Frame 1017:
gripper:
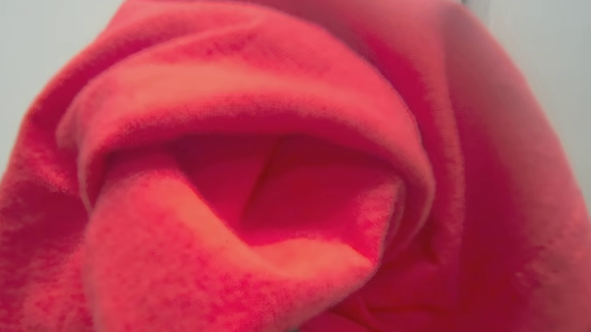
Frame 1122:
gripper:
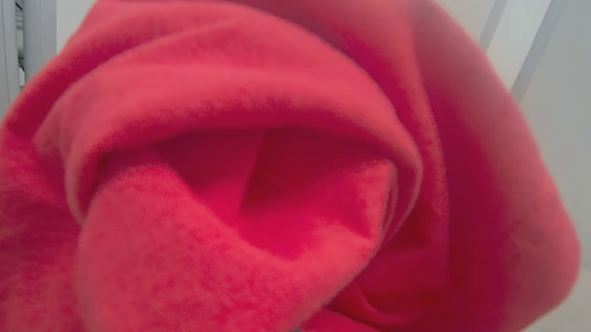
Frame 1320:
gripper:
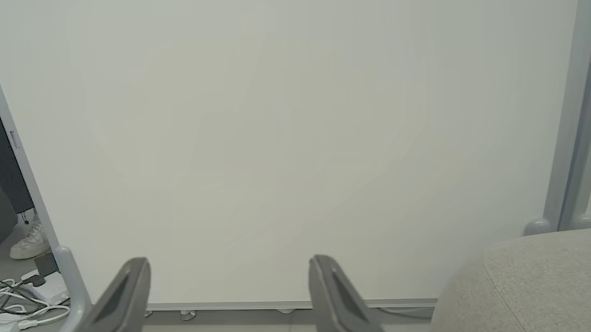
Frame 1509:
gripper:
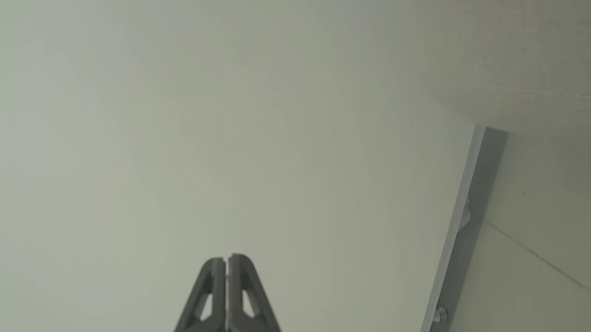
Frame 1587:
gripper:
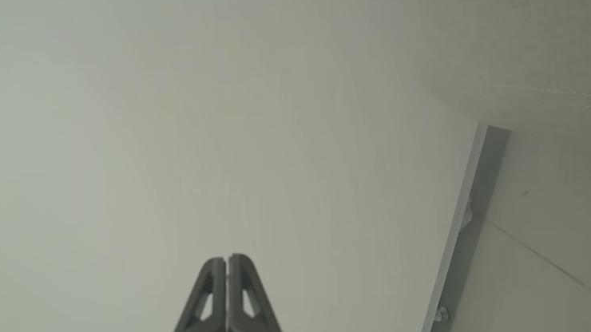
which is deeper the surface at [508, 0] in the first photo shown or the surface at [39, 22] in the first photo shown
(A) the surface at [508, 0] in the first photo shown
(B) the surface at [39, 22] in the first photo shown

A

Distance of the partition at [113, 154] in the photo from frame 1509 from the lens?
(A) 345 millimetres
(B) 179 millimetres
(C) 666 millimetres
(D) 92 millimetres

C

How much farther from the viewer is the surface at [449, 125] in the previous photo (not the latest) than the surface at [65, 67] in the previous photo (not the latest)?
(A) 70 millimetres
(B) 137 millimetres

B

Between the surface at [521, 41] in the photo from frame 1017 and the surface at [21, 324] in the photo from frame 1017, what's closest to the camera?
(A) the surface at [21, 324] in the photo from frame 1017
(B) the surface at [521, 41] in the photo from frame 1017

A

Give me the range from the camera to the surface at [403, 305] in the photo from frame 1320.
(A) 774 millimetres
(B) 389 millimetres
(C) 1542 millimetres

A

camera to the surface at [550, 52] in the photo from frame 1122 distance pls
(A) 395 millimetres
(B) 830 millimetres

B

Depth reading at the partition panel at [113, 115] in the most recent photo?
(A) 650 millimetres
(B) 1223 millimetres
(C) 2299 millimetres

A

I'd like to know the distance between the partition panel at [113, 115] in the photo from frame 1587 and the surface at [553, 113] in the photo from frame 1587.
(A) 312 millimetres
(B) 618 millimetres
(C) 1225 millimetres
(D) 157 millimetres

B

